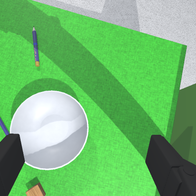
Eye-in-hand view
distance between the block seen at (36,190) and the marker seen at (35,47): 14 in
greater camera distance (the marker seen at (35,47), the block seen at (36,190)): the marker
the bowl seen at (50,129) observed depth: 15 in
